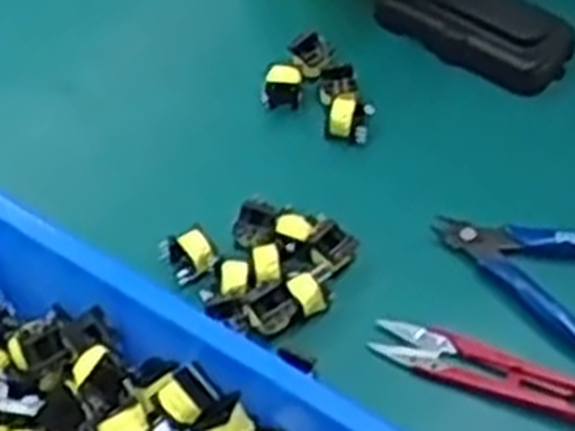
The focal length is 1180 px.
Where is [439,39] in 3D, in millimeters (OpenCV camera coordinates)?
(80, -92, 613)

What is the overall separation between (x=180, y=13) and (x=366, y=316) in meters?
0.222

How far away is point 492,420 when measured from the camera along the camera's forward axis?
0.518 meters

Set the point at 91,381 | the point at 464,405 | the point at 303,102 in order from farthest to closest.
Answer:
the point at 303,102, the point at 464,405, the point at 91,381

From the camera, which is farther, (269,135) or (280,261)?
(269,135)

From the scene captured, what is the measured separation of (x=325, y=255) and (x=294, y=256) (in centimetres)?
1.5

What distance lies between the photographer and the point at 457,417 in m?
0.520

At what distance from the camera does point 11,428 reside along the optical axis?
0.451 meters

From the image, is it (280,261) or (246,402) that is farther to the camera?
(280,261)

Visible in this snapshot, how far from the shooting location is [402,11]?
0.621 m

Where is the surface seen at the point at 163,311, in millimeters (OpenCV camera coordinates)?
(-47, 36, 448)

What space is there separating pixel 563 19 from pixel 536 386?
20.1cm

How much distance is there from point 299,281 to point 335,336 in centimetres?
3.0

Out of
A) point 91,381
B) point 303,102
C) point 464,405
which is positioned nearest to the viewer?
point 91,381

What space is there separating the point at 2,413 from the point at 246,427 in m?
0.093

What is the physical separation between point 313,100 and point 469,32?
0.088 metres

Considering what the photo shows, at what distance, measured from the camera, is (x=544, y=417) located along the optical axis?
20.29 inches

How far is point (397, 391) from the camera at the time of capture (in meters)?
0.527

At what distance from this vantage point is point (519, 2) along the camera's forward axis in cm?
62.5

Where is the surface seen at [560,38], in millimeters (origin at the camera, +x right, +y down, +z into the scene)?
(141, -91, 603)

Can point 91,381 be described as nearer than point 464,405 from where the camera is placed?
Yes

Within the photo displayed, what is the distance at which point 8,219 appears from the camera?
471 mm

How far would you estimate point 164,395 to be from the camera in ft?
1.459
